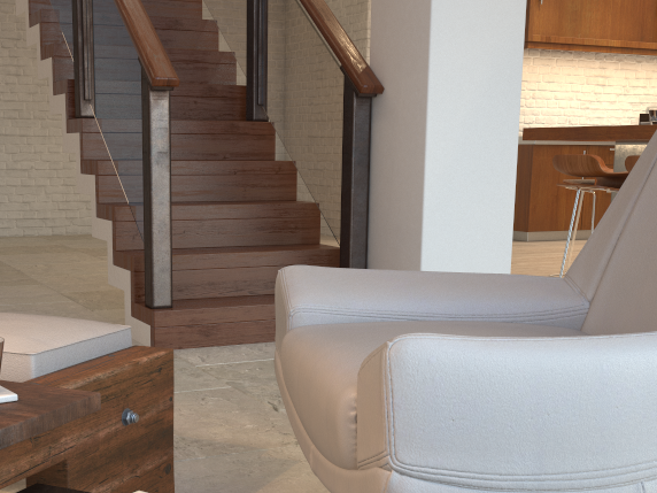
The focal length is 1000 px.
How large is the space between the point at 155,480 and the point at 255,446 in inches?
22.7

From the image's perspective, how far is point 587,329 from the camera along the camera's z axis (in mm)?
2148

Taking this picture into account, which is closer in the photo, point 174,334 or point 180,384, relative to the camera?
point 180,384

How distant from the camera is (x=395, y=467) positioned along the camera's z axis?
136 cm

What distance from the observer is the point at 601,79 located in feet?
32.8

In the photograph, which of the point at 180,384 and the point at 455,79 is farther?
the point at 455,79

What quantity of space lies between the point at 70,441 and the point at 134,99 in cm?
253

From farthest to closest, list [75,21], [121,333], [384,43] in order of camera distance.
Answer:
[75,21]
[384,43]
[121,333]

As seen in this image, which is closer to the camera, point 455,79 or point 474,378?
point 474,378

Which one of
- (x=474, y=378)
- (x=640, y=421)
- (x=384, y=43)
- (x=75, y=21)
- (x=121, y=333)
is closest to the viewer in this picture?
(x=474, y=378)

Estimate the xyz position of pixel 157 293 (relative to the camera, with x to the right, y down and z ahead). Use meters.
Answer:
(-0.68, 0.19, 3.94)

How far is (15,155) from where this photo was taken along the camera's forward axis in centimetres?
891

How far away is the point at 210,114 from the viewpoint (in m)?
5.25

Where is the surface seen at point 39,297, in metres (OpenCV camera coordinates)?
(-1.55, 0.27, 5.28)

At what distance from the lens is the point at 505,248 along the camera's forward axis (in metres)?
4.23

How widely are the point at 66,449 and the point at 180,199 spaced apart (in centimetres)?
297

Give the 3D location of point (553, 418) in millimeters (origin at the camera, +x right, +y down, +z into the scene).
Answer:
(312, 241, 1401)

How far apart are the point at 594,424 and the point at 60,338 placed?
1.06m

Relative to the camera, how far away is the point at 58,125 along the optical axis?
9.08 metres

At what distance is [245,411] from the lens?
300cm

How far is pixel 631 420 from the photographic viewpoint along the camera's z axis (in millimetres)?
1452

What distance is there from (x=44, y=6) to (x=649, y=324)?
442 centimetres

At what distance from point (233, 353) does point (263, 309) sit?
0.95 feet
